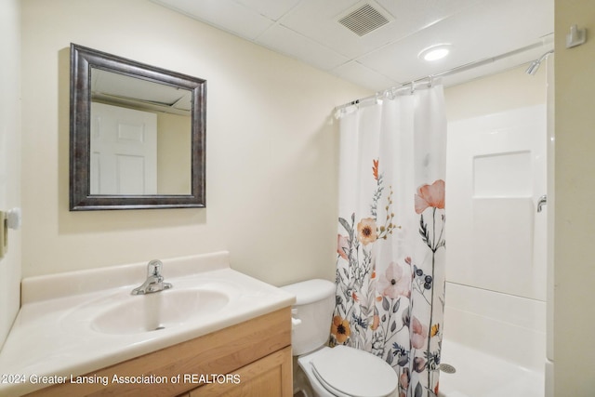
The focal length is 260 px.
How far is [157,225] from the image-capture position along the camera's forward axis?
47.9 inches

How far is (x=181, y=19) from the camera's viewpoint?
129 cm

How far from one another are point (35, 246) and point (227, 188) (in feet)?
2.56

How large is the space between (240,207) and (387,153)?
939mm

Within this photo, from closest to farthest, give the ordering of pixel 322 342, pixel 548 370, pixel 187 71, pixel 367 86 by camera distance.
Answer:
pixel 548 370
pixel 187 71
pixel 322 342
pixel 367 86

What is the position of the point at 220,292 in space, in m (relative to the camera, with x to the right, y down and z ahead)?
(-0.32, 0.39, 1.09)

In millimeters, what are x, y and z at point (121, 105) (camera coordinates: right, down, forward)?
(-763, -403, 1135)

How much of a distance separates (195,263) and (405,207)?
1.18 meters

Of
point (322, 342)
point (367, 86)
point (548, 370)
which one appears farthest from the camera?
point (367, 86)

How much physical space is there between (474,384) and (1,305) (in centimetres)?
230

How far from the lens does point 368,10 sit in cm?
128

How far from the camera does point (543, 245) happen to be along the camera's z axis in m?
1.66

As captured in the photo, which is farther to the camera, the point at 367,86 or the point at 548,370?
the point at 367,86

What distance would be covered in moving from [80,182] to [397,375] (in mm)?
1739

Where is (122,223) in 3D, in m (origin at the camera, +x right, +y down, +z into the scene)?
(-0.76, 0.11, 1.13)

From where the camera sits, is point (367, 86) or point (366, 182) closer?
point (366, 182)

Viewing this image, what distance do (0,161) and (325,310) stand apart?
1529 millimetres

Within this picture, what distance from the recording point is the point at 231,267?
1.44 m

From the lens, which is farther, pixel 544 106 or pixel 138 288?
pixel 544 106

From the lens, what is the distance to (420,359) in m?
1.40

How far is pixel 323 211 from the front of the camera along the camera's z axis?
76.2 inches

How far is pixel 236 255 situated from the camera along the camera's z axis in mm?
1463

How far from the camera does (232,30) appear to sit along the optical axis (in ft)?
4.69
